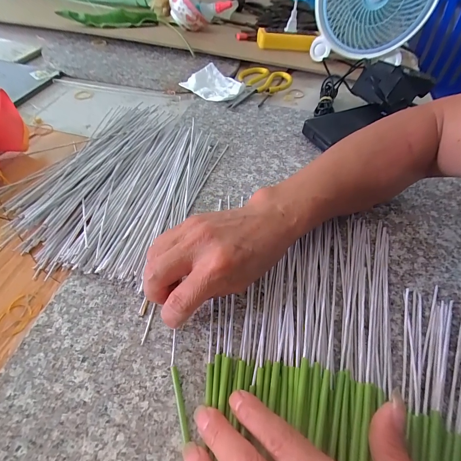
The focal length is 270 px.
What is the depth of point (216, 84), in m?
0.504
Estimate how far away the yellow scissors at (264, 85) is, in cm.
52.4
